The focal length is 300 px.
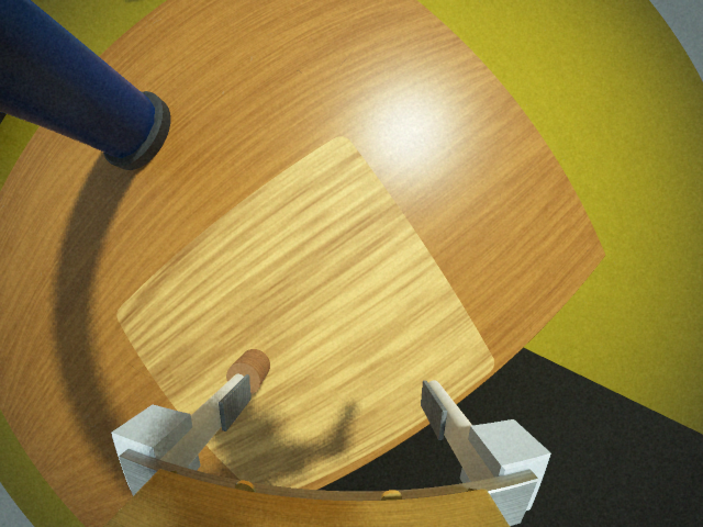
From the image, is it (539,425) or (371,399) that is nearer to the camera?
(371,399)

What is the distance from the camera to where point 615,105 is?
1019 millimetres

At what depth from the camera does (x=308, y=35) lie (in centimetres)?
26.0

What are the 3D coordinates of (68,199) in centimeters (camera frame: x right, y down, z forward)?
(-35.9, -8.2, 25.0)

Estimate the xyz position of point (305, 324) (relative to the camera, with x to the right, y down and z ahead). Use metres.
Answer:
(-0.041, 0.055, 0.265)

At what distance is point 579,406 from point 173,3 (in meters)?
1.004

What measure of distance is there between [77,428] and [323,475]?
0.372 meters

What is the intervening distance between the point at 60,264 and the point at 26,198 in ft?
0.495

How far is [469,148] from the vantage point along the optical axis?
0.883 feet

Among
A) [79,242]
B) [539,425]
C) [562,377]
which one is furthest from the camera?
[562,377]

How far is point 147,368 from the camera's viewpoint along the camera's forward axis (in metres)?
0.259

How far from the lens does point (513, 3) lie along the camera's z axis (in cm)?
98.5

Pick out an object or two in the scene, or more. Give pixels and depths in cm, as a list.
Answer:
- cylinder (252, 366): 22.6 cm

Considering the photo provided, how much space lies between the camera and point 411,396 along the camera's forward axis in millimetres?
270

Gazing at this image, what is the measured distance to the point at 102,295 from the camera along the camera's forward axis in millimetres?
256

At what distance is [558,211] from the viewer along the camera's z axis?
275 millimetres

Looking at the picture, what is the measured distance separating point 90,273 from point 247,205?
0.219 meters

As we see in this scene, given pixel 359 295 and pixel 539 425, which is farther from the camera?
pixel 539 425
